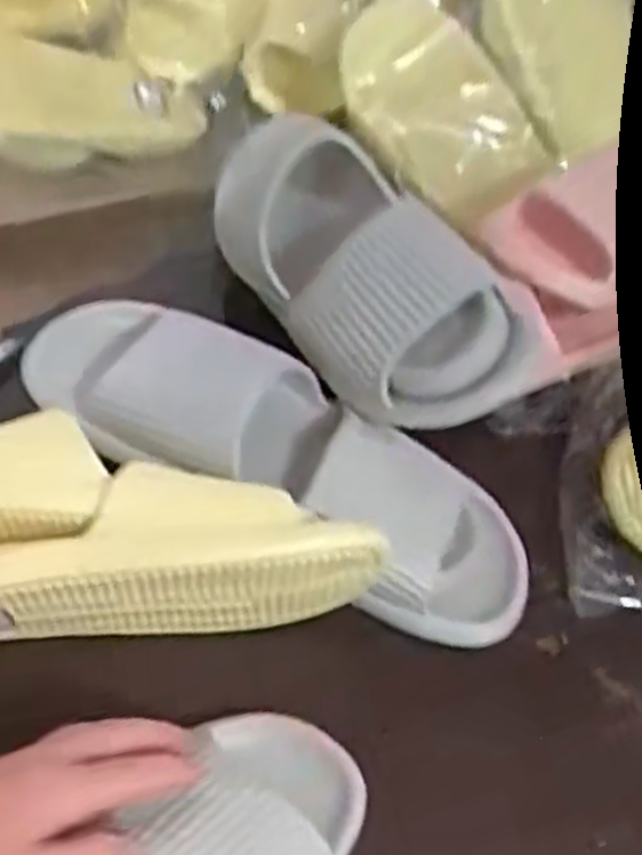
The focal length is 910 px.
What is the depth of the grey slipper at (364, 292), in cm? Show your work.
Edges: (231, 152), (515, 399)
Real size across the view ≈ 23.9 cm
Size in the image = √((515 − 231)² + (399 − 152)²) = 376 px
Depth = focal length × real size ÷ size in the image = 910 × 23.9 ÷ 376 = 57.8 cm
